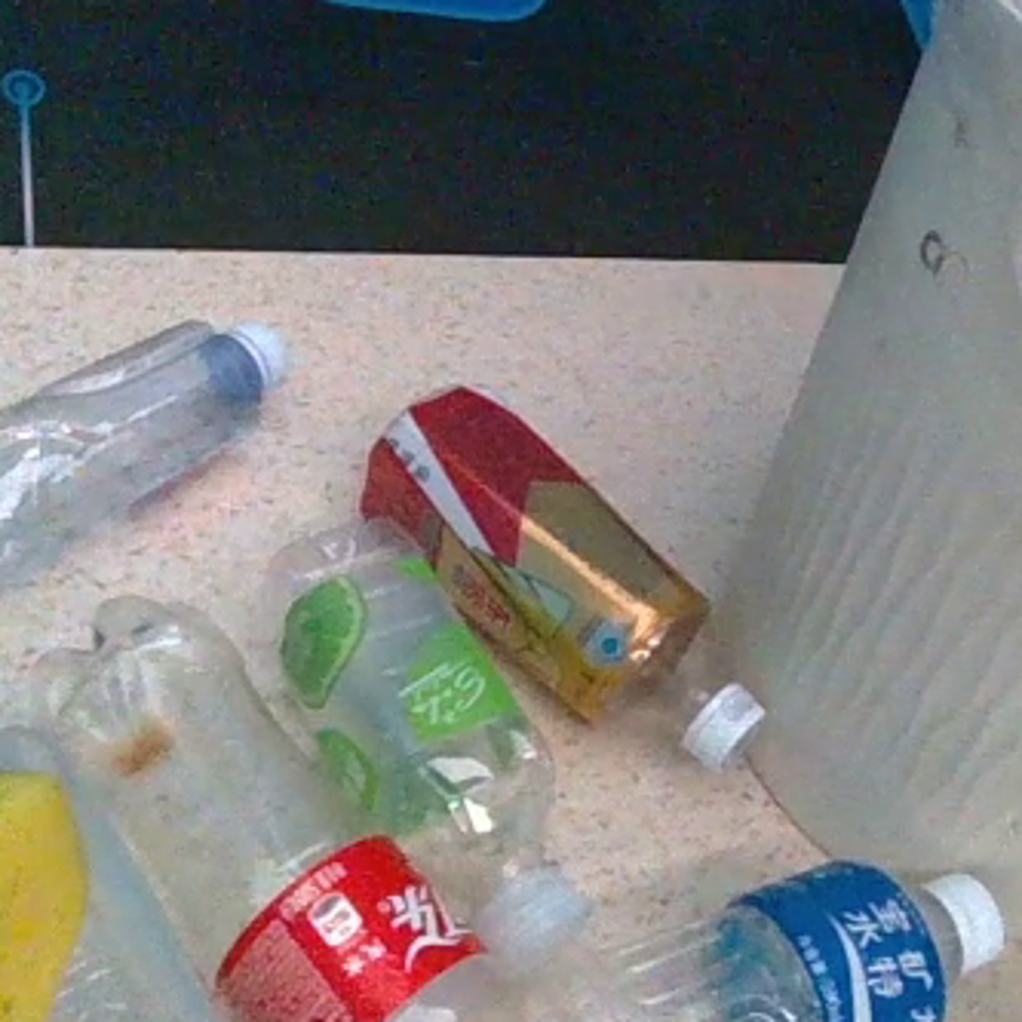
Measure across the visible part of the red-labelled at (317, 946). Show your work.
True size ≈ 4.6 cm
Edge pixels: (272, 899), (389, 1021)
Apparent size = sqrt((389 - 272)^2 + (1021 - 899)^2) = 169 px
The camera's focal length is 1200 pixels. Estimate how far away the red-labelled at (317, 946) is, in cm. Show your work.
Depth = focal length * true size / apparent size = 1200 * 4.6 / 169 = 32.7 cm
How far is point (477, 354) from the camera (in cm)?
62.3
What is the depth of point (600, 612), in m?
0.44
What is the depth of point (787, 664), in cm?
43.7
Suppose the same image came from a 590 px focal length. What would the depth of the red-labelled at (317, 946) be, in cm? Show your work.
Depth = focal length * true size / apparent size = 590 * 4.6 / 169 = 16.1 cm
